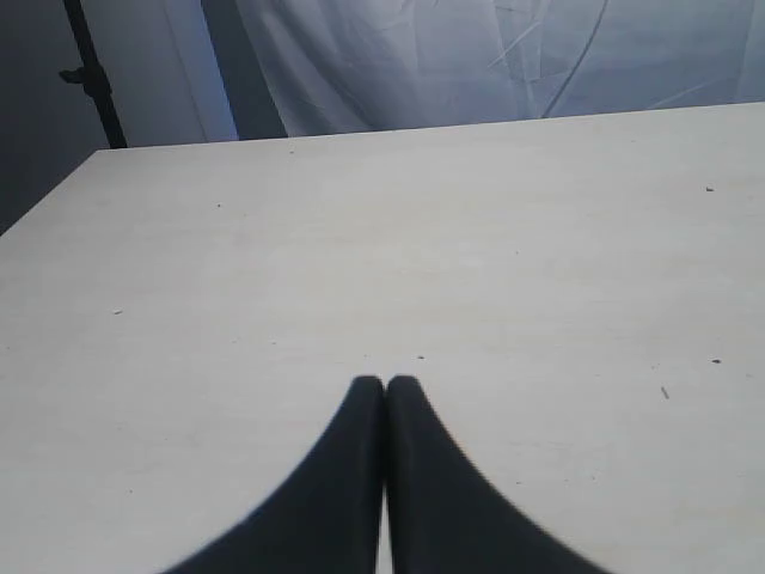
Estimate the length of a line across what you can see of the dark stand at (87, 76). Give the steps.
Real span ≈ 4.7 cm
Edges: (69, 83), (104, 70)
Span in the image = √((104 - 69)² + (83 - 70)²) = 37 px
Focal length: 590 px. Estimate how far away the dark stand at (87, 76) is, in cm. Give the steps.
Distance from the camera = focal length × real span / span in the image = 590 × 4.7 / 37 = 74.9 cm
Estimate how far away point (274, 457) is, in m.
0.32
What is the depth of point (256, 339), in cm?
40.3
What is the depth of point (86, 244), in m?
0.53
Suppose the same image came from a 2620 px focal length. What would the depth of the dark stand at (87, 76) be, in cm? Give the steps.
Distance from the camera = focal length × real span / span in the image = 2620 × 4.7 / 37 = 332.8 cm
